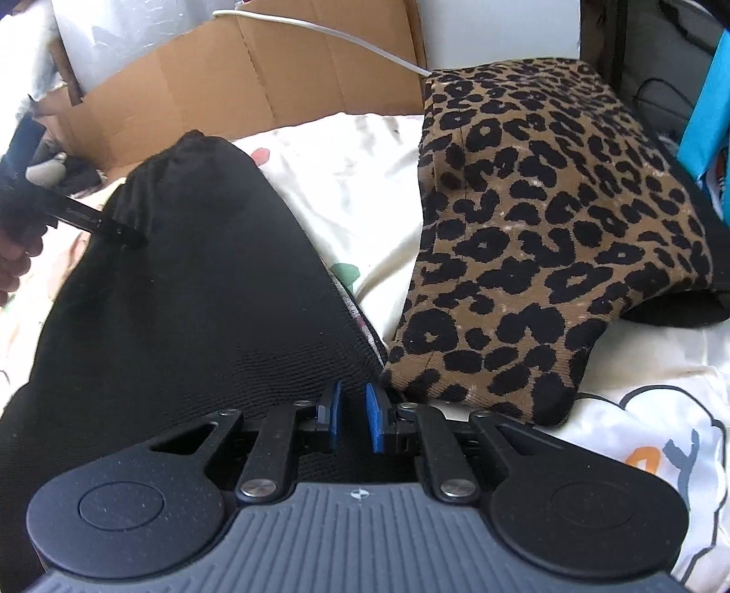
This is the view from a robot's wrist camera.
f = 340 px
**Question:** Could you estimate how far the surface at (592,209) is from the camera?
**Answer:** 15cm

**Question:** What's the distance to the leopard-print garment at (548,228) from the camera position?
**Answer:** 16cm

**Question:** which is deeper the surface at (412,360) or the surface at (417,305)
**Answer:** the surface at (417,305)

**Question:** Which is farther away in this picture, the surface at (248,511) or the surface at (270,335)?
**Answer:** the surface at (270,335)

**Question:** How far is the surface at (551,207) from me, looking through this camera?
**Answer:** 16cm

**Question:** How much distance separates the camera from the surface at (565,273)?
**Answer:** 15cm

